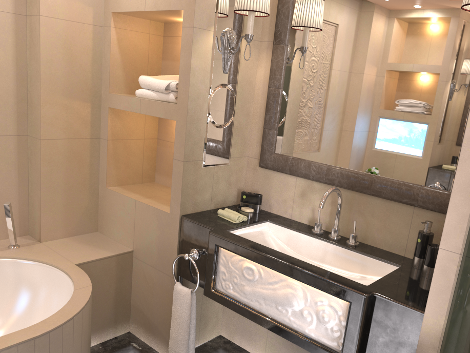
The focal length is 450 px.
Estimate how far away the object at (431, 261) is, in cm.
186.4
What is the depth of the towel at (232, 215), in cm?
239.0
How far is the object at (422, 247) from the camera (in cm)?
194.9
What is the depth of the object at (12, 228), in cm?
246.7
